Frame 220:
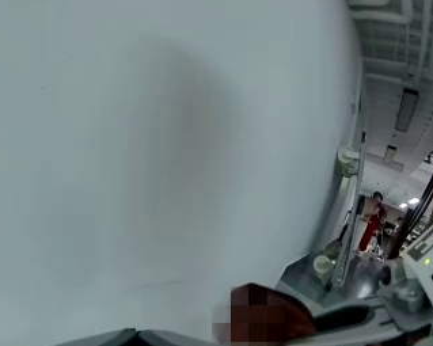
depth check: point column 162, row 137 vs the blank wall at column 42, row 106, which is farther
point column 162, row 137
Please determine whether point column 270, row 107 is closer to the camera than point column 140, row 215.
No.
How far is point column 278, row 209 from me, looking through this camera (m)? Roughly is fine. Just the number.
0.86
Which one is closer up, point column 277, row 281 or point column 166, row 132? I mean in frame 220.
point column 166, row 132
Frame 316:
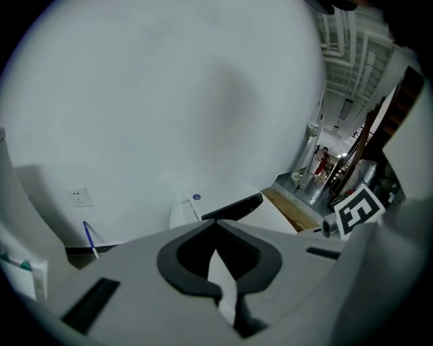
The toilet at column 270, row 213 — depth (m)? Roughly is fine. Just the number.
0.36
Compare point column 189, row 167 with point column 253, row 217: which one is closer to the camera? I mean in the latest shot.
point column 253, row 217
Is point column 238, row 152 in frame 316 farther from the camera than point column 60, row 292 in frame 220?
Yes.
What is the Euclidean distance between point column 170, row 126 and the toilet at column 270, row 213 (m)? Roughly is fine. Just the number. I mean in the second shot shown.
0.47
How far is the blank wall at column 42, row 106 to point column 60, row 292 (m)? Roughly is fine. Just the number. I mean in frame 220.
0.29
